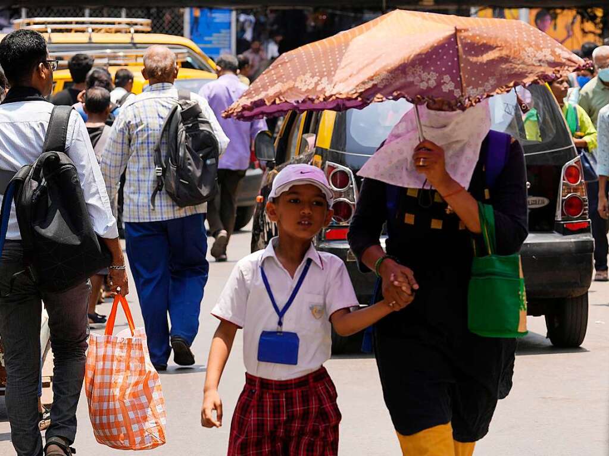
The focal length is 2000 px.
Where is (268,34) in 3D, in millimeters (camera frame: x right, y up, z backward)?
(-757, 4032, -41750)

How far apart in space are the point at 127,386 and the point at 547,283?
14.7 feet

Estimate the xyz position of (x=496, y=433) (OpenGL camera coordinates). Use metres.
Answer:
(0.96, -1.02, -9.97)

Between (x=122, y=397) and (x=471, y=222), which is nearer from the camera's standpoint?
(x=471, y=222)

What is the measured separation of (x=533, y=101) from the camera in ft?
42.7

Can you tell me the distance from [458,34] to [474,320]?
0.97 metres

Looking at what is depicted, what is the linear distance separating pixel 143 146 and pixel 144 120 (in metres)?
0.16

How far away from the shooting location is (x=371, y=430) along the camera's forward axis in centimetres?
1006

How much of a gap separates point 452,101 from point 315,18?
111 ft

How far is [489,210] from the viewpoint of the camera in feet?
20.1

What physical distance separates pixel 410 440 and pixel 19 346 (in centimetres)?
259

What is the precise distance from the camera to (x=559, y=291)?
40.7ft

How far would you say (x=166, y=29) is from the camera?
39815 millimetres

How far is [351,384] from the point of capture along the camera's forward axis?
11.6m

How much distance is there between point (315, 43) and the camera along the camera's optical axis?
20.1 feet

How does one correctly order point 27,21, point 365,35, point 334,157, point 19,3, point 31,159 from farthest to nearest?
point 27,21 → point 19,3 → point 334,157 → point 31,159 → point 365,35

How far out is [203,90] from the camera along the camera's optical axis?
21438 millimetres

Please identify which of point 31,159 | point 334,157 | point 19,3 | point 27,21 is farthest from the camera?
point 27,21

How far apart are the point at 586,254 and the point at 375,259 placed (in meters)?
6.09

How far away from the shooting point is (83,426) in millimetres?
10503

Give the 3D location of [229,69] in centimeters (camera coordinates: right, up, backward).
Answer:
(-81, 172, -2171)

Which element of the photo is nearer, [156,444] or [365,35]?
[365,35]

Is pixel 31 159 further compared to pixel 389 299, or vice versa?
pixel 31 159
